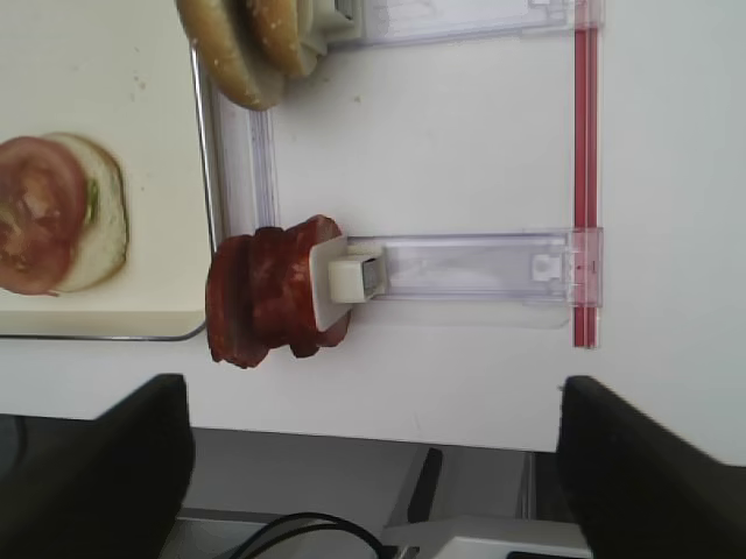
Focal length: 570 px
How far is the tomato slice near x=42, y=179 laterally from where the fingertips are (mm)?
177 millimetres left.
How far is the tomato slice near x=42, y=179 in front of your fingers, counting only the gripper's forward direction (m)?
0.204 metres.
